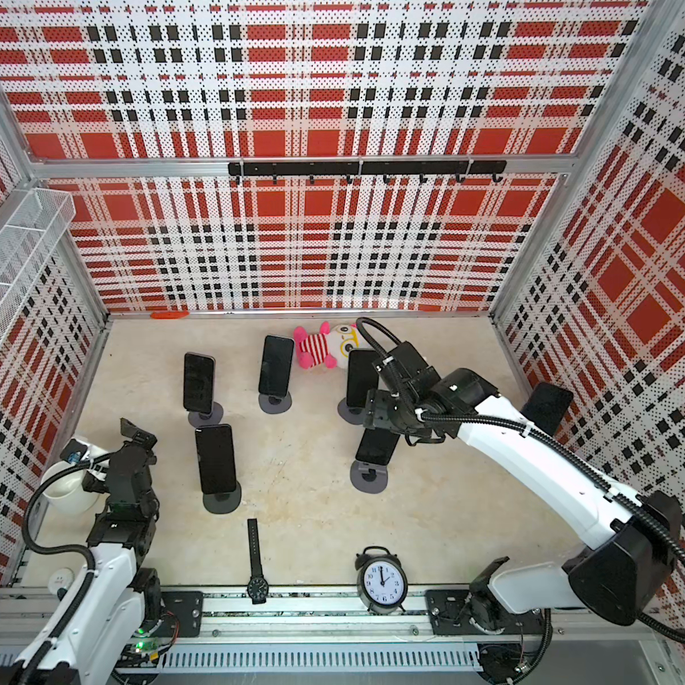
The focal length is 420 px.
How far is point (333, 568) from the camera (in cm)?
80.7
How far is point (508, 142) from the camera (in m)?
0.894
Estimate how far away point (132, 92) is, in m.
0.812
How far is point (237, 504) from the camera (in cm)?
88.0
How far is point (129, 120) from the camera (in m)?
0.854
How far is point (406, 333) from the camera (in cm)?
119.8
